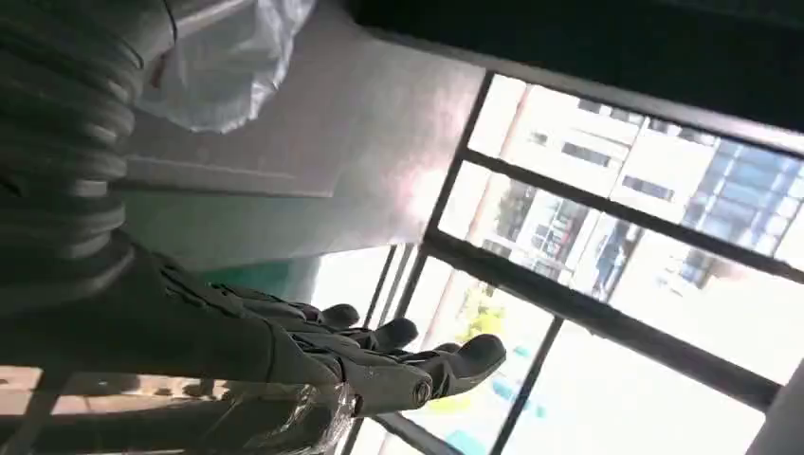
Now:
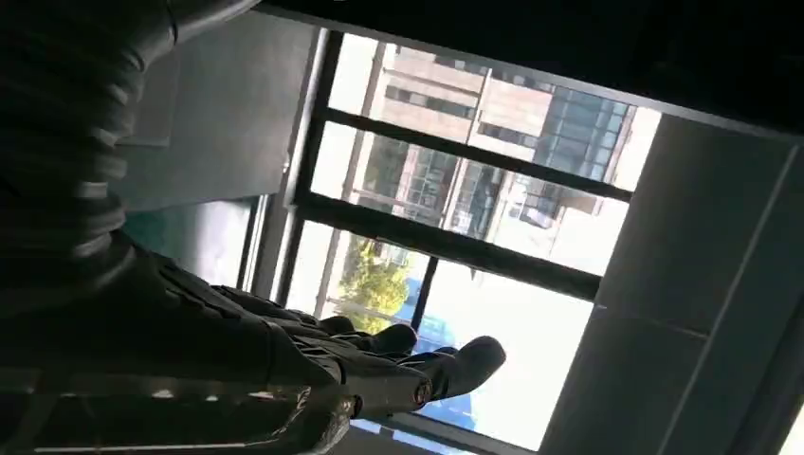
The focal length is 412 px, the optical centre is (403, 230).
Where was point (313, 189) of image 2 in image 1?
[440, 226]
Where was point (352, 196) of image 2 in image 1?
[475, 237]
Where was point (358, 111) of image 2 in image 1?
[496, 153]
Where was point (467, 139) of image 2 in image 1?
[610, 193]
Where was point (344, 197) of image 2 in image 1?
[468, 238]
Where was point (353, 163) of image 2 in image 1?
[482, 204]
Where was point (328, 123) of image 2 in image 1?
[464, 163]
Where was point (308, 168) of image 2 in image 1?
[440, 205]
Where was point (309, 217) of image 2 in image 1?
[431, 253]
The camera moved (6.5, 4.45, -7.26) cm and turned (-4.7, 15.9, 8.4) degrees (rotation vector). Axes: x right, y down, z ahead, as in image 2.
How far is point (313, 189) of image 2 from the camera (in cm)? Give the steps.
Same point in image 1: (440, 226)
Lens distortion: small
Without the rotation = (440, 226) rotated by (4.7, -15.9, -8.4) degrees = (321, 195)
Parallax in x = 321 - 313 = 8 px, too small to triangulate
Depth by eye ~ 263.7 cm
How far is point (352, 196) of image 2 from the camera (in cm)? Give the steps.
Same point in image 1: (475, 237)
Lens distortion: small
Without the rotation = (475, 237) rotated by (4.7, -15.9, -8.4) degrees = (358, 201)
Parallax in x = 358 - 352 = 6 px, too small to triangulate
Depth by eye ~ 262.3 cm
